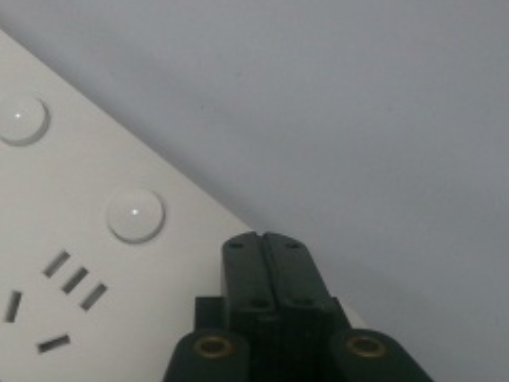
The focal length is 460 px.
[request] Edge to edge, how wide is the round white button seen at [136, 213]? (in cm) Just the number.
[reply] 1.4
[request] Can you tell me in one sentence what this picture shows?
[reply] A closed black gripper is held over a white panel with round raised buttons and dark slots, next to a plain grayish surface.
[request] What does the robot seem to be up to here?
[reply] Possibly pressing a button on the panel, though it isn't certain.
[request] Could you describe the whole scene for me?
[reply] A pale panel with two round, glossy white buttons and a group of dark slots like those of a power socket fills the left side. A dark gripper with its fingers together reaches in from the bottom, with brass-coloured rings visible on it. The rest of the view is a plain bluish-gray surface.
